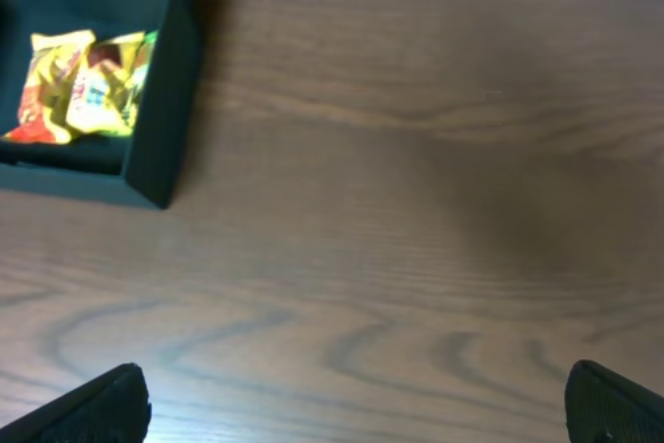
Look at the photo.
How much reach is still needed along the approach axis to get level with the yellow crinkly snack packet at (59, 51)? approximately 32 cm
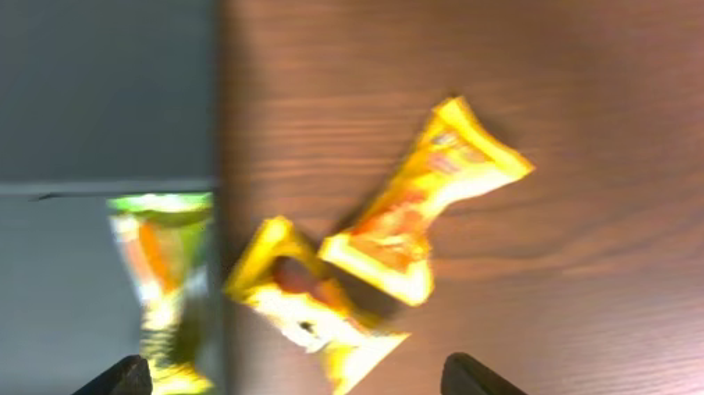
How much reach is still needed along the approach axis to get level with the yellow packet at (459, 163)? approximately 18 cm
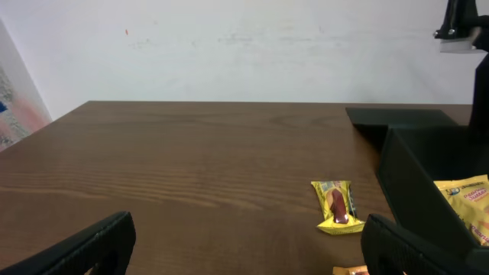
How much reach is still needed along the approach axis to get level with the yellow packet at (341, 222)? approximately 13 cm
